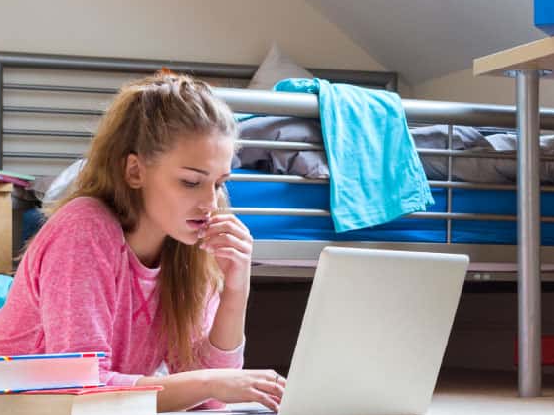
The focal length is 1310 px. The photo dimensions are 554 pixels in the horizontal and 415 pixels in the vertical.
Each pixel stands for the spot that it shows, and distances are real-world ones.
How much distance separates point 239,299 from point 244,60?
2962 mm

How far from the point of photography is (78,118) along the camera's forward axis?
14.8 feet

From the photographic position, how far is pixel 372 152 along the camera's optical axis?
265 centimetres

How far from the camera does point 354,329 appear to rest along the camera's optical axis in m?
1.63

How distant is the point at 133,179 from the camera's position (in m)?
1.89

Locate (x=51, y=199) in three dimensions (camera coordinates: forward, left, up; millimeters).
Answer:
(3120, 536, 20)

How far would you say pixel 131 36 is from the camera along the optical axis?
4618mm

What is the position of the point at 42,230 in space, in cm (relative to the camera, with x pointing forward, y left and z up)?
(185, 33, -3)

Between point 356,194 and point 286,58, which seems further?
point 286,58

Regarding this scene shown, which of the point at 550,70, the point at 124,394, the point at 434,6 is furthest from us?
the point at 434,6

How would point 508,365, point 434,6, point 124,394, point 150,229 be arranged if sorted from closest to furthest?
point 124,394
point 150,229
point 508,365
point 434,6

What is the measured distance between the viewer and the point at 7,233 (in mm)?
3472

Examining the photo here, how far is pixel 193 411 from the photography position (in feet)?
5.75

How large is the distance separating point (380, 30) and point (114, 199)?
287 cm

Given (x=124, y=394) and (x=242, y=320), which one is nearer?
(x=124, y=394)

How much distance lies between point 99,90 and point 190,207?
9.16ft

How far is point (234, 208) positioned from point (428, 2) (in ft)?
6.08

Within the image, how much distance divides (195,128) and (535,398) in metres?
0.89

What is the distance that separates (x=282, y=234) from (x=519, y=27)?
156 centimetres

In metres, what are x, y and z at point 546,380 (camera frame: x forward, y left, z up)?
(2.91, -0.60, -0.38)

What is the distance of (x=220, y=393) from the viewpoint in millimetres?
1697

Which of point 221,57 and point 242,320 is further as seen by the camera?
point 221,57

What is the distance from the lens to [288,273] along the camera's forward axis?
2.53m
